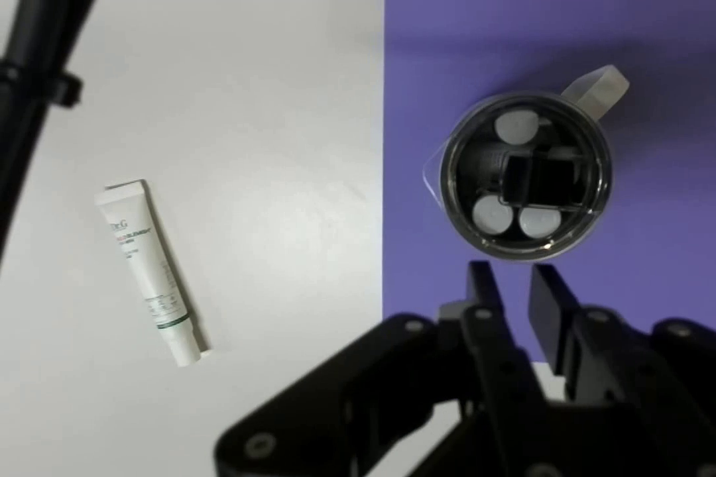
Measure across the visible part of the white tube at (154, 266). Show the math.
Real size ≈ 14.2 cm
Opposite edges: (115, 187), (199, 358)
Apparent size = √((199 − 115)² + (358 − 187)²) = 191 px
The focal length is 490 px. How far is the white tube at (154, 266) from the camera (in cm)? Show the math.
Distance = focal length × real size ÷ apparent size = 490 × 14.2 ÷ 191 = 36.4 cm
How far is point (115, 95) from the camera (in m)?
0.339
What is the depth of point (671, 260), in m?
0.347
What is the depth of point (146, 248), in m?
0.356
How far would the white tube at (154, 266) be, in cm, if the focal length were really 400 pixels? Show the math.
Distance = focal length × real size ÷ apparent size = 400 × 14.2 ÷ 191 = 29.7 cm
